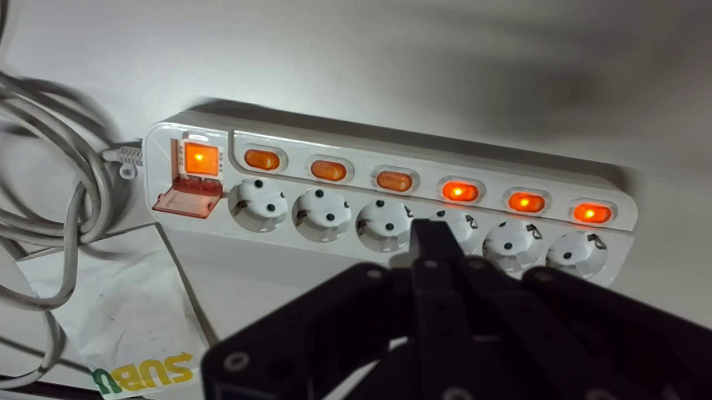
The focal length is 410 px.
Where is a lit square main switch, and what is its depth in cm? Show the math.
Pixel: (202, 159)
Endpoints: (183, 157), (219, 161)
Size in pixels = sqrt((219 - 183)**2 + (161 - 157)**2) = 36 px
Real size ~ 2.3 cm
Distance from the camera = focal length * real size / size in pixels = 410 * 2.3 / 36 = 26.2 cm
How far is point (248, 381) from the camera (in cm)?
8.2
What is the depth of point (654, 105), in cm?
26.5
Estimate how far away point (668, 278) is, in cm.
31.7
